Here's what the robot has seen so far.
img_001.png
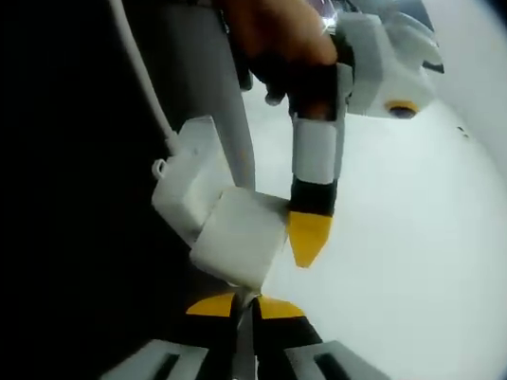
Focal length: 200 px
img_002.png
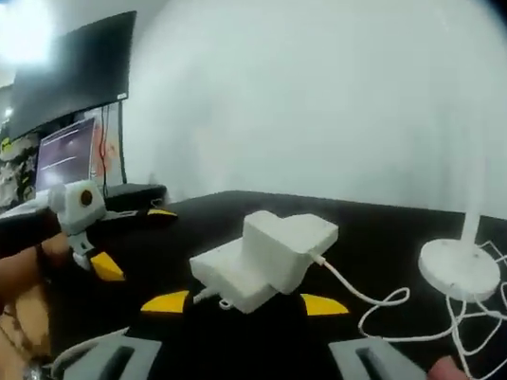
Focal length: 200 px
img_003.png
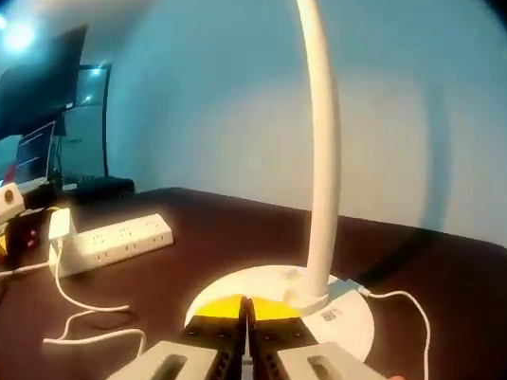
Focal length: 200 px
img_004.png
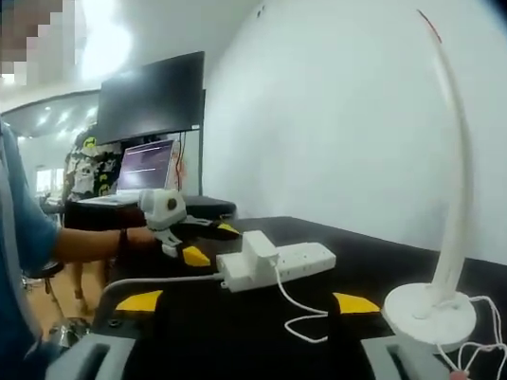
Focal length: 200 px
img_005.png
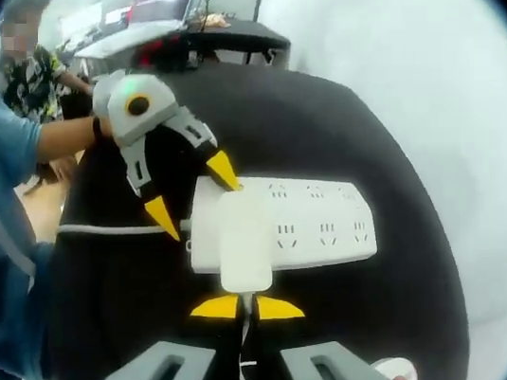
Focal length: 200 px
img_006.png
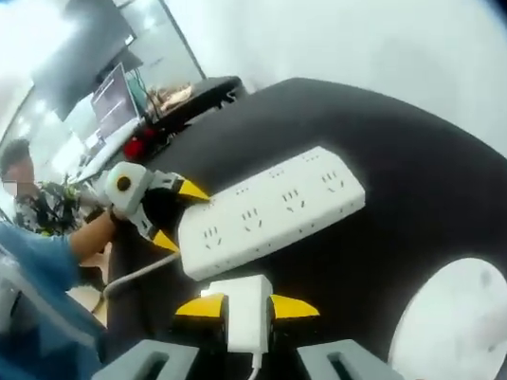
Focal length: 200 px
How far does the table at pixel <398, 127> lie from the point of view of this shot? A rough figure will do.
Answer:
27cm
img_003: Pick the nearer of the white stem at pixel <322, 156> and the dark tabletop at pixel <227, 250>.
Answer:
the white stem
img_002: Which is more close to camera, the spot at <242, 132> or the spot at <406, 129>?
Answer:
the spot at <406, 129>
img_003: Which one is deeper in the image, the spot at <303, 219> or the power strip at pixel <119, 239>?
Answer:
the spot at <303, 219>
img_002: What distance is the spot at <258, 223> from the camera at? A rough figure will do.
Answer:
17cm
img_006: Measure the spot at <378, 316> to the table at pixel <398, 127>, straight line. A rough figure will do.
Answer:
30cm
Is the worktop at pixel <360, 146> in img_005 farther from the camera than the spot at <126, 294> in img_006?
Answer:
yes
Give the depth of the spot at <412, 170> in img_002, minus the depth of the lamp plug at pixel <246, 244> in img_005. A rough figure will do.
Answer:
28cm
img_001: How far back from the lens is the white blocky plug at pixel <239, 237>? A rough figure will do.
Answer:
12cm
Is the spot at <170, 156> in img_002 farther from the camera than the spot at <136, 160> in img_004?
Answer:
yes
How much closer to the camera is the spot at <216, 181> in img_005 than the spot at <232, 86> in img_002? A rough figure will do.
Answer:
59cm
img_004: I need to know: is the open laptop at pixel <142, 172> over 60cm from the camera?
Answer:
yes
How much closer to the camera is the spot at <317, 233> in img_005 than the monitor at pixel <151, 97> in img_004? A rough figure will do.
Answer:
54cm
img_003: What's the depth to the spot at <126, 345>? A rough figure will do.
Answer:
10cm
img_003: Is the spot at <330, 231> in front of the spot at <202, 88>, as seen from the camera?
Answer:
yes
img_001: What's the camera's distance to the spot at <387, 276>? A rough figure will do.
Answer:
47cm
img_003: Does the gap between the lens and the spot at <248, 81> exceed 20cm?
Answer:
yes
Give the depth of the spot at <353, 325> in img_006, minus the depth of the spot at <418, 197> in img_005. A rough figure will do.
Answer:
-20cm
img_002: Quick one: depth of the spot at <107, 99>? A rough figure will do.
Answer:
45cm
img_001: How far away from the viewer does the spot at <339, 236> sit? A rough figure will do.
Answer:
59cm
